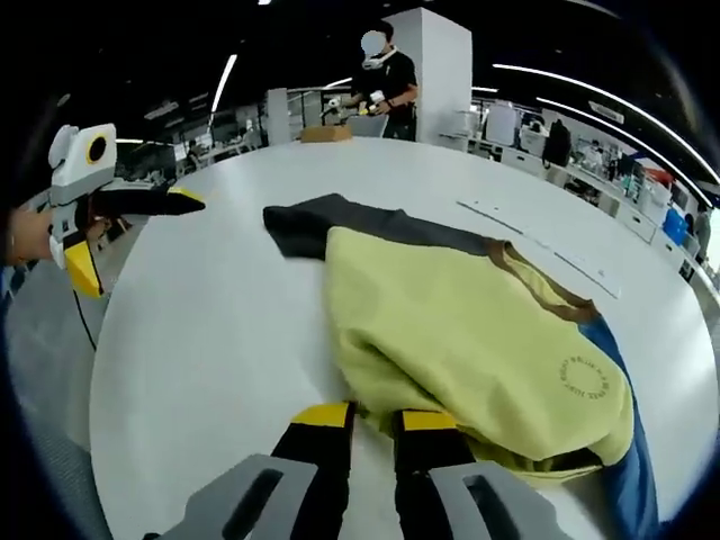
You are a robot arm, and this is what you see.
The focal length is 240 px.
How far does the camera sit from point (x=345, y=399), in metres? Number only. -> 0.125
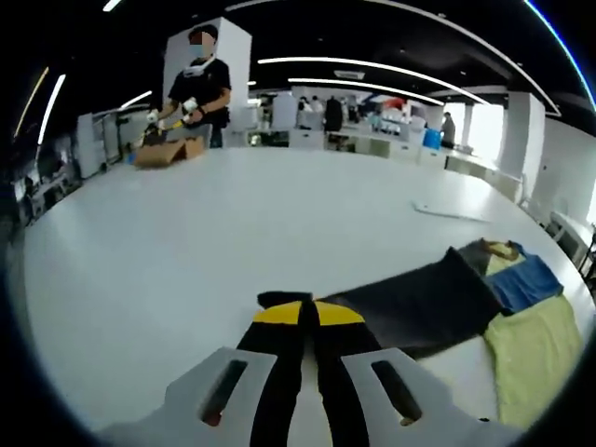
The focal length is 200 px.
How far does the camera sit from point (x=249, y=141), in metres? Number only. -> 2.335
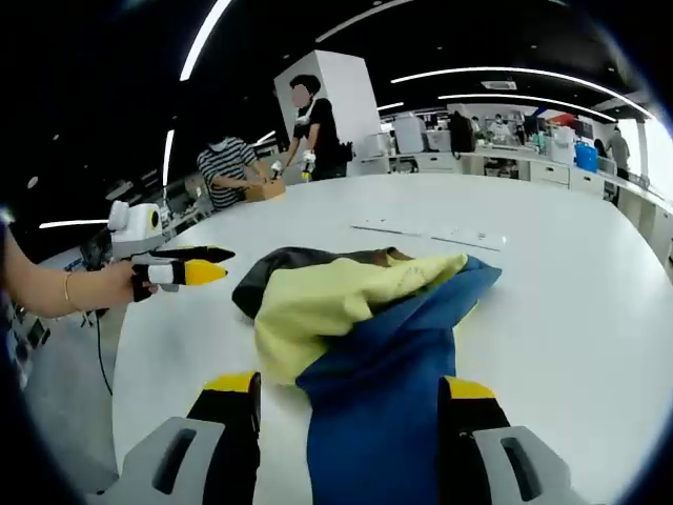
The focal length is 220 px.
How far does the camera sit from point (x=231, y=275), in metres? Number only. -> 0.399
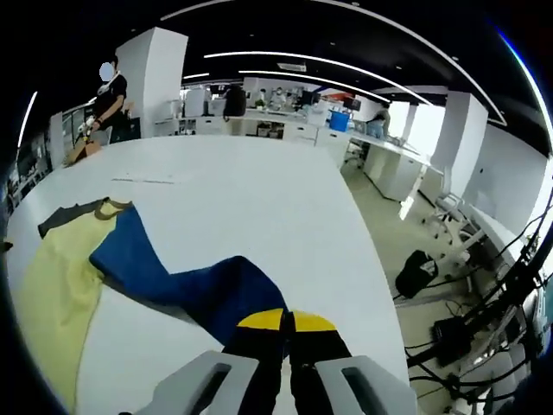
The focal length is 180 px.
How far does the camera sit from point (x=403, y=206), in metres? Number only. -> 2.348
